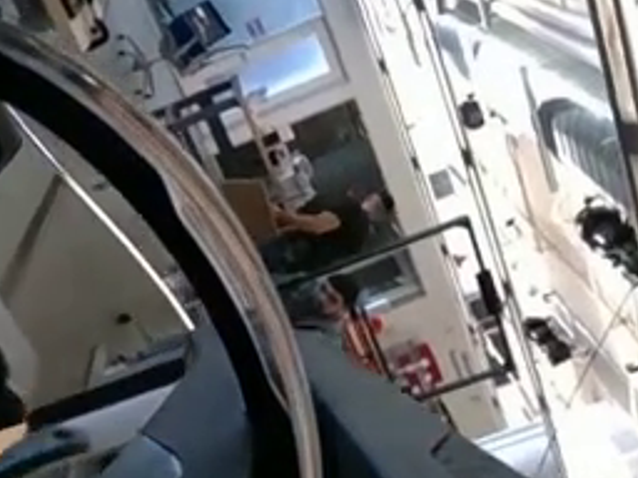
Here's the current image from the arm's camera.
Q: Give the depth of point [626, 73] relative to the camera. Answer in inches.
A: Point [626, 73] sits about 123.5 in away.
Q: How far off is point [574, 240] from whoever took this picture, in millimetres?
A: Around 4485 mm.
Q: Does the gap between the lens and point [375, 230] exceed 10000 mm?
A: no
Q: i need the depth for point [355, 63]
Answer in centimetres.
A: Depth: 447.6 cm.
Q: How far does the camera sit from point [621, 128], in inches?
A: Somewhere near 130.4 in.
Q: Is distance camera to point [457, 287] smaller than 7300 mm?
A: yes
